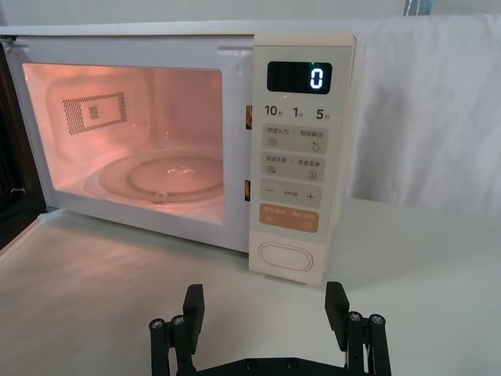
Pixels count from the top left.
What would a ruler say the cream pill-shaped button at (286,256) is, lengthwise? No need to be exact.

~2 inches

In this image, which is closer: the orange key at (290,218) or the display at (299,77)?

the display

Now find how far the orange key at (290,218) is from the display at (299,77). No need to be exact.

~5 inches

